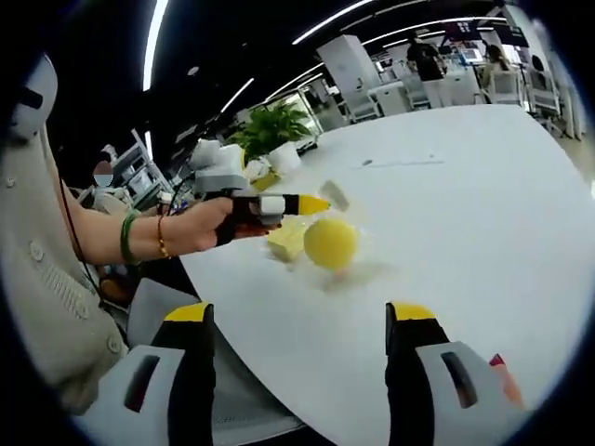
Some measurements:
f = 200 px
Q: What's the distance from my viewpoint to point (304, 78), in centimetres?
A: 455.3 cm
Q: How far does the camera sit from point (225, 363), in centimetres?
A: 26.8 cm
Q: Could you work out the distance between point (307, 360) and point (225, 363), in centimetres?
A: 17.4 cm
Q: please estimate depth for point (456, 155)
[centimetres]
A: 36.0 cm
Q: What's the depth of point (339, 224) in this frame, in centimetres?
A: 26.9 cm
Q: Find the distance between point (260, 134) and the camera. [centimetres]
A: 73.7 cm
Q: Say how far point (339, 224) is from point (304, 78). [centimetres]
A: 590.2 cm
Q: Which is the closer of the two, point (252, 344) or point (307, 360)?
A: point (307, 360)
